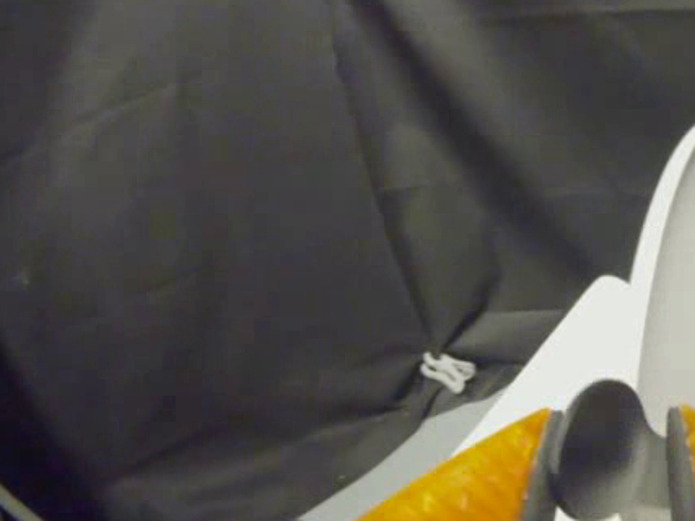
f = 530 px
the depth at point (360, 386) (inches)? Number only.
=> 51.0
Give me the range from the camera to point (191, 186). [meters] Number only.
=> 1.002
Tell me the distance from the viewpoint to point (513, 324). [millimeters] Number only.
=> 1234
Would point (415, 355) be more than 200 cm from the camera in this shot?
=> nope
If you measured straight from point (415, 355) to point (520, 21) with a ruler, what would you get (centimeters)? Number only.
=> 93.1
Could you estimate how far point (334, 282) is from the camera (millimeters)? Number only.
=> 1194
